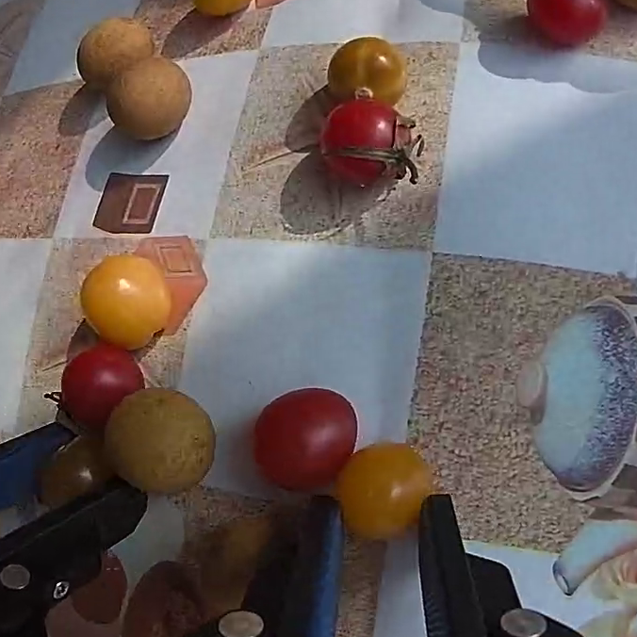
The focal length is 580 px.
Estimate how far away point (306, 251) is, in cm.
14.6
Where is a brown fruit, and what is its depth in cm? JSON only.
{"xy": [147, 97], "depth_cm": 14.2}
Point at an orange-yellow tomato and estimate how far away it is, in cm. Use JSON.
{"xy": [383, 484], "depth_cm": 11.6}
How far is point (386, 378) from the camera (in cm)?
13.7
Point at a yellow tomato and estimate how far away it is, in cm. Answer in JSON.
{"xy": [372, 63], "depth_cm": 13.1}
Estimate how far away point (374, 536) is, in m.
0.119
